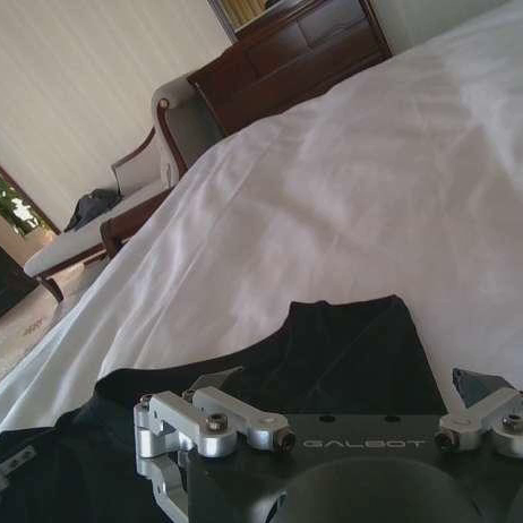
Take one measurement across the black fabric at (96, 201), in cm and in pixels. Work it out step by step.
True size ≈ 42.9 cm
Endpoints: (70, 218), (115, 191)
Apparent size = √((115 - 70)² + (218 - 191)²) = 52 px
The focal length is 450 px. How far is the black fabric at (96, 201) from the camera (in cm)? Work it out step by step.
Depth = focal length · true size / apparent size = 450 · 42.9 / 52 = 371.2 cm
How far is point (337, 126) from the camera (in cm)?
79.8
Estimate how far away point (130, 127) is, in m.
3.43
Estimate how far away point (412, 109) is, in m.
0.67
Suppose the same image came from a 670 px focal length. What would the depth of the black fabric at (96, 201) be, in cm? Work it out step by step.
Depth = focal length · true size / apparent size = 670 · 42.9 / 52 = 552.8 cm
